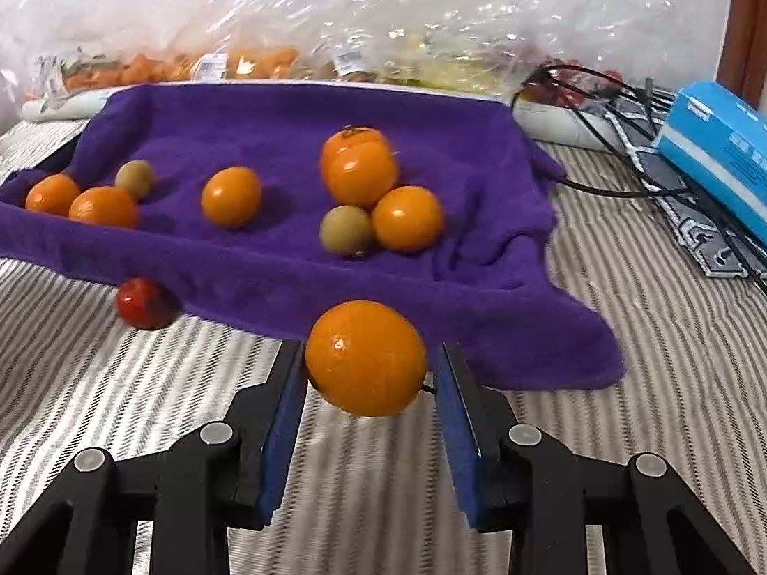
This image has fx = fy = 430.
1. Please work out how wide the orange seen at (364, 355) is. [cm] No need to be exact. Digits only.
3
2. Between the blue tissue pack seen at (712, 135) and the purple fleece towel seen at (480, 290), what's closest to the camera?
purple fleece towel
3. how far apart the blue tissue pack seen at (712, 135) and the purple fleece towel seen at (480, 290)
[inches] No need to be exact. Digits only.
9
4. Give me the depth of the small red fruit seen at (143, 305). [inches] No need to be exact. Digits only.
7
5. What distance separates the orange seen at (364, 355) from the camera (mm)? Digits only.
104
